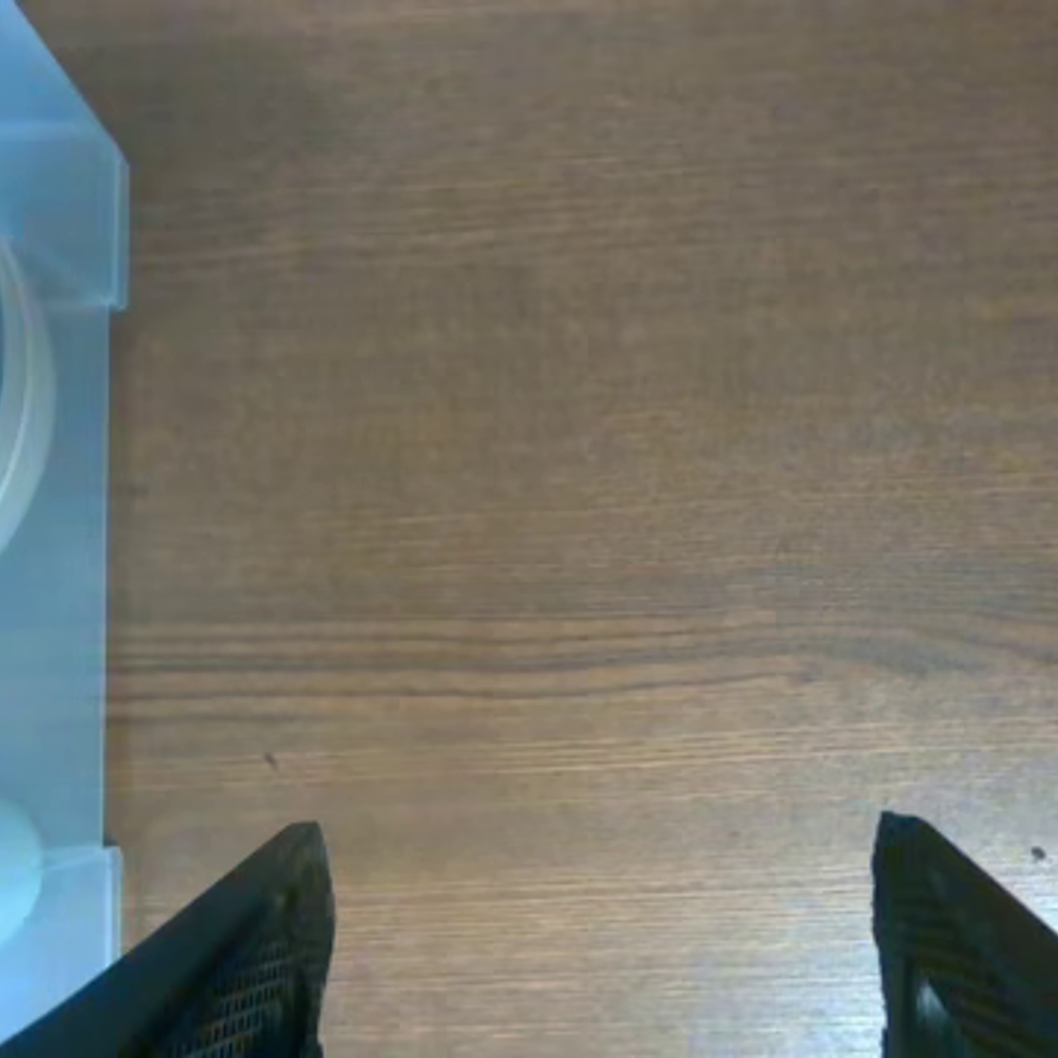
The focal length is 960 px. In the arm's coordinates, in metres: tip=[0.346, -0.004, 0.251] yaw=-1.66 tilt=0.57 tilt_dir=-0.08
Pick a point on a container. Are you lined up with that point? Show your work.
Container: at (10, 163)
Where the gripper would land: (582, 719)
Error right in the image ≈ -0.179 m
Error up in the image ≈ 0.171 m
Image right, in the arm's axes = (cos(yaw), sin(yaw)) = (cos(-1.66), sin(-1.66)) = (-0.089, -0.996)
Image up, in the arm's axes = (-sin(yaw), cos(yaw)) = (0.996, -0.089)
Move = error right × image right + error up × image up = -0.179 × (-0.089, -0.996) + 0.171 × (0.996, -0.089) = (0.186, 0.163) m
Goal = tip + move = (0.346, -0.004) + (0.186, 0.163) = (0.532, 0.159) m
Length of the move = √(0.186² + 0.163²) = 0.247 m
Lined up (within 0.02 m)? 0.247 ≥ 0.02, so no
